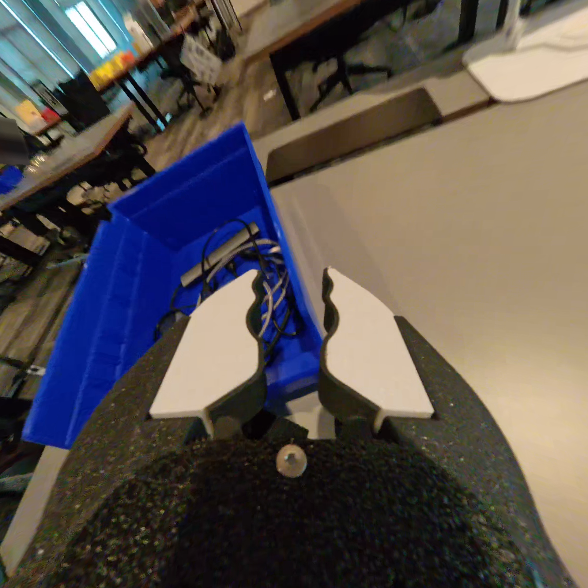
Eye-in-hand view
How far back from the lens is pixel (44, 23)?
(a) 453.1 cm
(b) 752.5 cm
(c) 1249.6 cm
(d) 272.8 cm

(a) 453.1 cm

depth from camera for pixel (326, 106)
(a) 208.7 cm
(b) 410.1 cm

(a) 208.7 cm

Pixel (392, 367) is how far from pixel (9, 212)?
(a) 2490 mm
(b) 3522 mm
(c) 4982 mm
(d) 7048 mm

(b) 3522 mm

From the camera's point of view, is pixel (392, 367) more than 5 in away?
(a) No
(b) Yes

(a) No

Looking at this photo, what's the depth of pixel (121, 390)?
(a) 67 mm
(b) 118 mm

(a) 67 mm

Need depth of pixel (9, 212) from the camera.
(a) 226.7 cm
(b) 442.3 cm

(a) 226.7 cm

